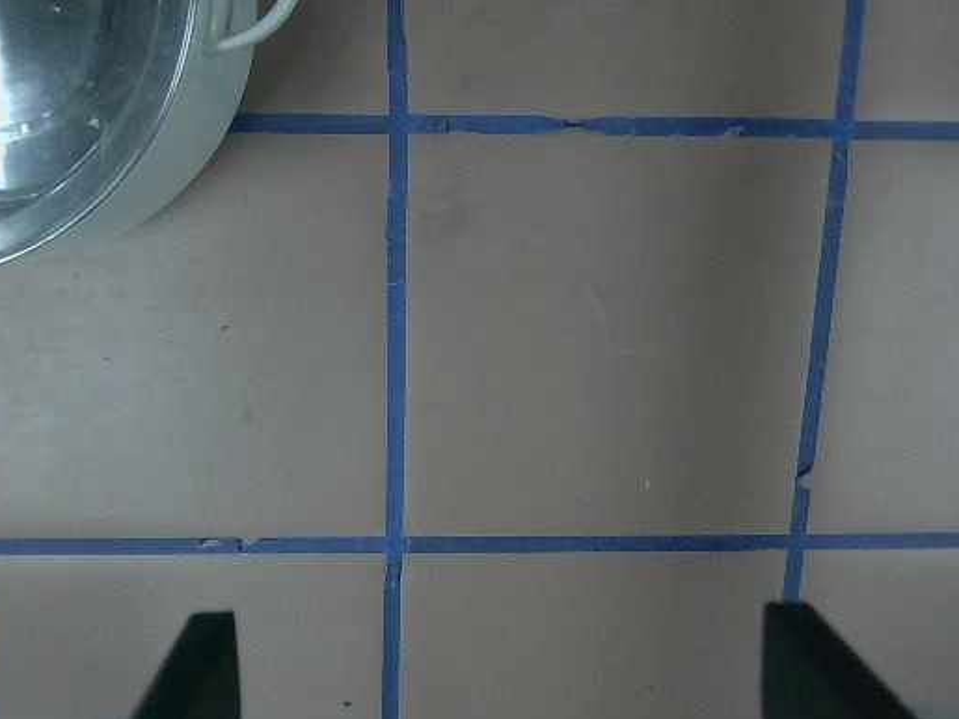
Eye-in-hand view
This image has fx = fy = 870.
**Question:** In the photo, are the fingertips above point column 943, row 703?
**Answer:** yes

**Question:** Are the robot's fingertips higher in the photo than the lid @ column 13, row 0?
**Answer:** no

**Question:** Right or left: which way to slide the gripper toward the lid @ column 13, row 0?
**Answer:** left

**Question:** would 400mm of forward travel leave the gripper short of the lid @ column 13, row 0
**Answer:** no

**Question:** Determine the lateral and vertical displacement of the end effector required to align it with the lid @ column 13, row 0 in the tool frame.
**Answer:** 203mm left / 173mm up

